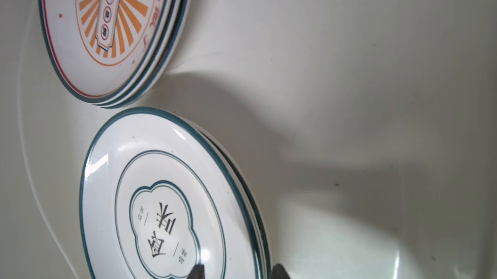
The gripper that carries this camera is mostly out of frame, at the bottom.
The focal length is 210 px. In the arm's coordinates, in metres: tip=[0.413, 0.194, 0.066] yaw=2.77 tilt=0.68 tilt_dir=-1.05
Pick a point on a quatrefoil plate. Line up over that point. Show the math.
Quatrefoil plate: pixel (166, 223)
Going straight down, the gripper lands at: (252, 256)
Gap right in the image ≈ -0.079 m
Gap up in the image ≈ -0.003 m
Image right, in the arm's axes = (cos(yaw), sin(yaw)) = (cos(2.77), sin(2.77)) = (-0.932, 0.363)
Image up, in the arm's axes = (-sin(yaw), cos(yaw)) = (-0.363, -0.932)
Move = gap right × image right + gap up × image up = -0.079 × (-0.932, 0.363) + (-0.003) × (-0.363, -0.932) = (0.075, -0.026) m
Target = tip + move = (0.413, 0.194) + (0.075, -0.026) = (0.488, 0.168) m
Length of the move = √(0.075² + (-0.026)²) = 0.079 m
Lined up to begin with (within 0.02 m)? 0.079 ≥ 0.02, so no
